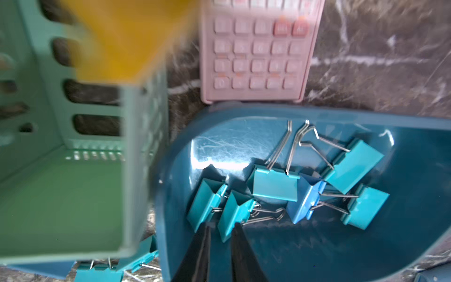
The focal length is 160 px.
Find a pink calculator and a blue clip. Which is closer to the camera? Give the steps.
Pink calculator: pixel (259, 35), depth: about 10.1 cm
Blue clip: pixel (364, 207), depth: about 17.6 cm
Compare the depths: 10.1 < 17.6
Answer: pink calculator
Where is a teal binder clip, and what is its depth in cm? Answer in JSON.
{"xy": [353, 163], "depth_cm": 16.0}
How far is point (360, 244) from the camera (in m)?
0.183
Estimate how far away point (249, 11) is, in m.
0.094
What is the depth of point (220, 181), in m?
0.156
